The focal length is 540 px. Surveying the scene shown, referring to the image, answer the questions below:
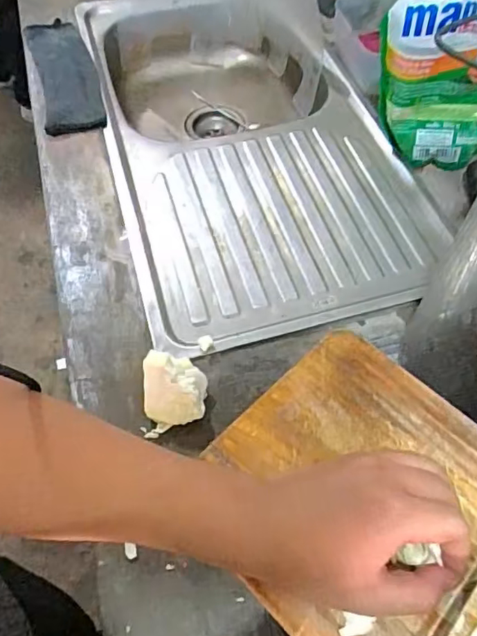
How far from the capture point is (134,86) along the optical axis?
1031 mm

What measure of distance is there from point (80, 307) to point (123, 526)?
36.9 centimetres

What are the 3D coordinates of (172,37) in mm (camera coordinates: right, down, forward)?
(-130, -556, 1039)

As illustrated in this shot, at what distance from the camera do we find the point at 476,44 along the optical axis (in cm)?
61.3

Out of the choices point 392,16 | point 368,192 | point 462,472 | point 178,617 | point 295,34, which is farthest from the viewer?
point 295,34

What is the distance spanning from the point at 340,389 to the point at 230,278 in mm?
281

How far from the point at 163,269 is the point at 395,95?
0.375m

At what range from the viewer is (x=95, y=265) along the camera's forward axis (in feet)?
2.129

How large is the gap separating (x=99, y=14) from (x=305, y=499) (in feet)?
3.101

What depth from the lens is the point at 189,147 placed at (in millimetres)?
751

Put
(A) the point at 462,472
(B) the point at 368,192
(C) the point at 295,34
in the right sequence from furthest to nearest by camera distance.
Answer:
(C) the point at 295,34, (B) the point at 368,192, (A) the point at 462,472

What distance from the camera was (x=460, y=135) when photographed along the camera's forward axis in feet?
2.278

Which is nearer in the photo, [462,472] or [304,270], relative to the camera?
[462,472]

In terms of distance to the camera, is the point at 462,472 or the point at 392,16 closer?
the point at 462,472

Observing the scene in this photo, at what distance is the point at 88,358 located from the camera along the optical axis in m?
0.584

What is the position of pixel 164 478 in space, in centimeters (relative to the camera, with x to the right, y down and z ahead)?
(-4.1, 8.9, 30.3)

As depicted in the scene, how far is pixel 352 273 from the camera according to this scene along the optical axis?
2.101 feet

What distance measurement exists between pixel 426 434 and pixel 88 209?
0.508 meters

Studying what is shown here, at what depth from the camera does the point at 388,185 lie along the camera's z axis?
728 millimetres

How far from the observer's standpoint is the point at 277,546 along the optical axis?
28.8 centimetres

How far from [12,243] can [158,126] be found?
95.5 centimetres

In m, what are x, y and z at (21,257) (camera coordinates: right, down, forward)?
(-0.698, -0.195, 1.729)

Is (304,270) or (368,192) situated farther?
(368,192)
